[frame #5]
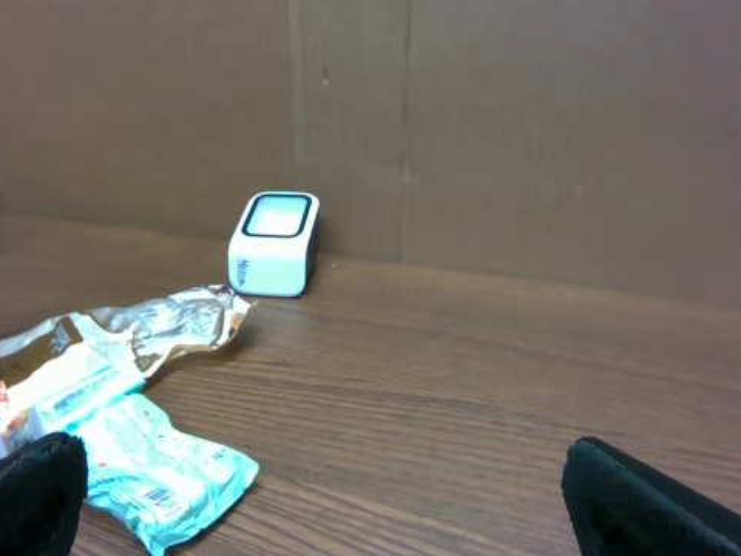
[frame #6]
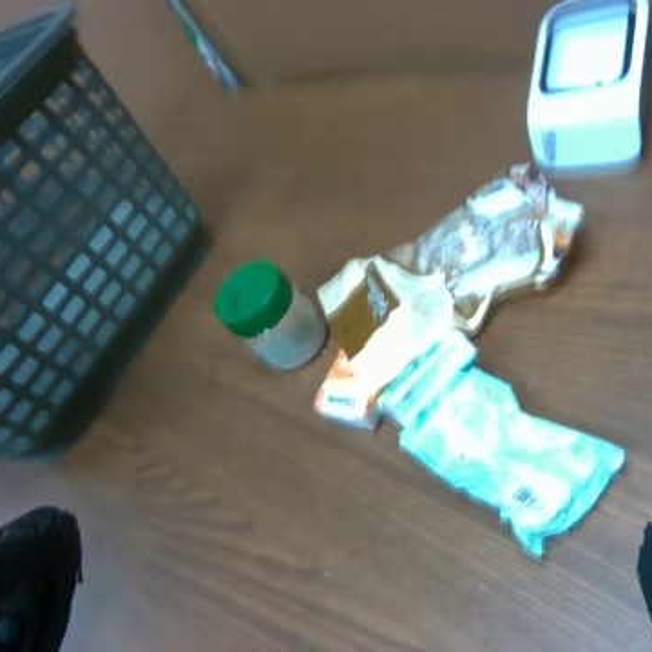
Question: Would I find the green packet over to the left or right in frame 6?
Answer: Right

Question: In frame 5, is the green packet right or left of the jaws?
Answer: Left

